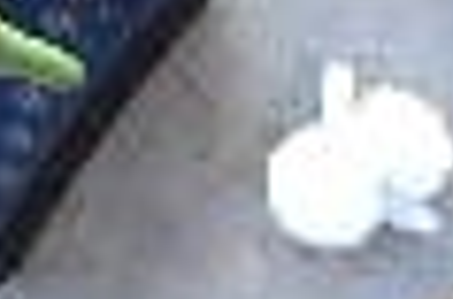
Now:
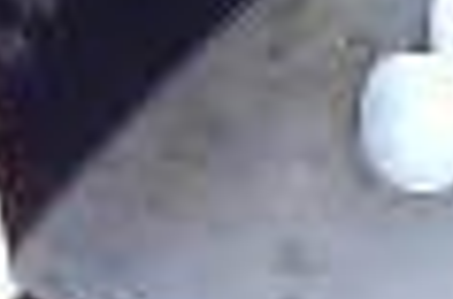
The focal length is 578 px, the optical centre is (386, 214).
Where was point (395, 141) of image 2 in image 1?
[289, 205]
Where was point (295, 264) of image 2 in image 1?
out of view
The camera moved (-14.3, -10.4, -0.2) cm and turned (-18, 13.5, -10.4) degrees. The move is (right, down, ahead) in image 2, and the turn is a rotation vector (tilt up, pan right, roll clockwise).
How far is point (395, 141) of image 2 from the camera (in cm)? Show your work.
Match in image 1: (289, 205)
Lens distortion: small
With the camera's turn undone = (289, 205) rotated by (18, -13.5, 10.4) degrees = (150, -26)
Disparity in x = 150 - 395 = -245 px
Pixels from centre = 150 - 386 = -236 px
Depth = (focal length × move right - pixels from centre × move ahead) / disparity = (578 × (-14.3) - (-236) × (-0.2)) / (-245) = (-8265.4 - 47.2) / (-245) = -8312.6 / (-245) = 33.9 cm
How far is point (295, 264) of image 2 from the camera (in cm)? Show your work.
Match in image 1: out of view, so can't triangulate
Depth ≈ 43.6 cm
